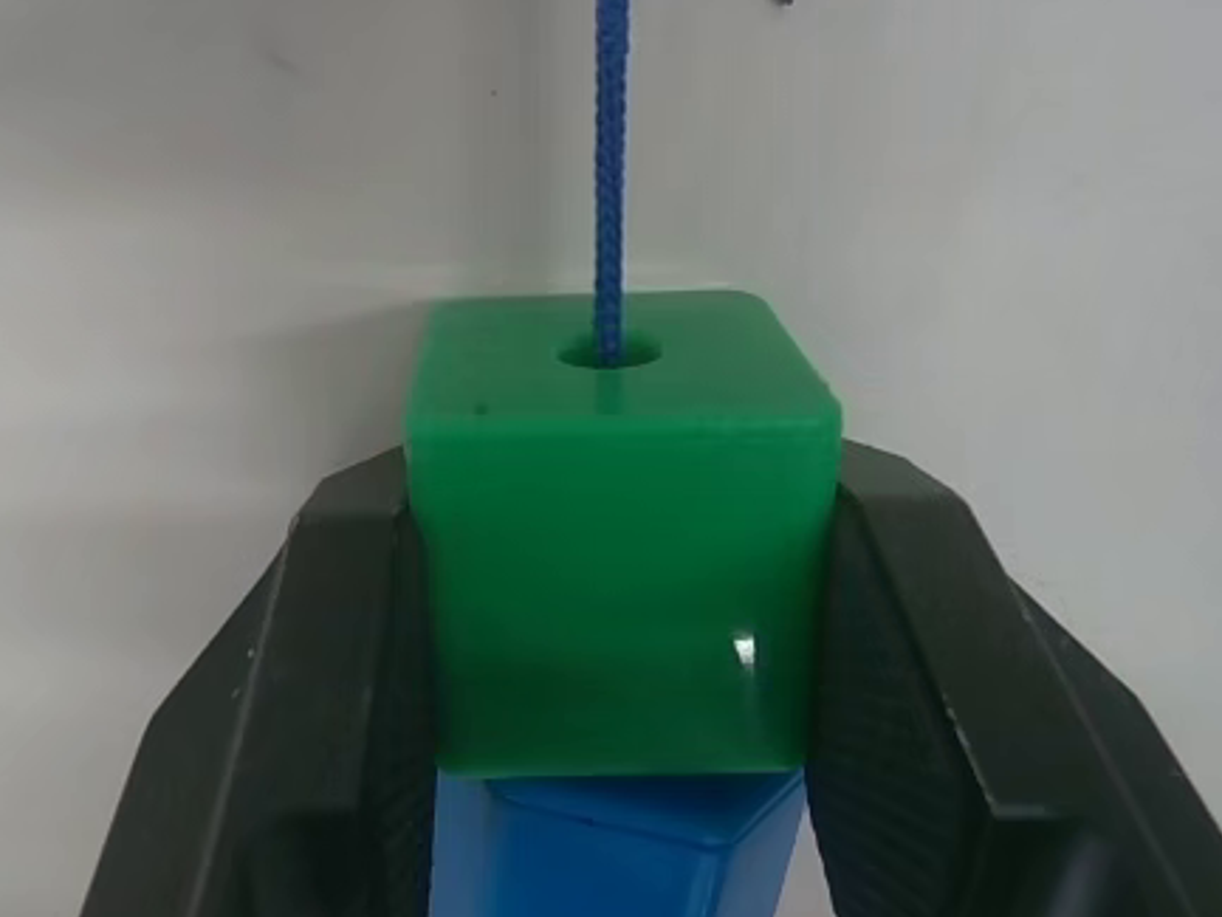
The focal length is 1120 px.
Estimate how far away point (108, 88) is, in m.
0.10
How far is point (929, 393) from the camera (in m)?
0.10
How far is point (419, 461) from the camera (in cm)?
7.5
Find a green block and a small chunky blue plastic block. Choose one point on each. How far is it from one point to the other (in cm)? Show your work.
Green block: at (625, 523), depth ≈ 7.6 cm
Small chunky blue plastic block: at (605, 907), depth ≈ 8.9 cm
Difference across the image ≈ 3.3 cm
Depth difference = 8.9 − 7.6 = 1.3 cm
Straight-line distance = √(difference across the image² + depth difference²) = √(3.3² + 1.3²) = 3.5 cm
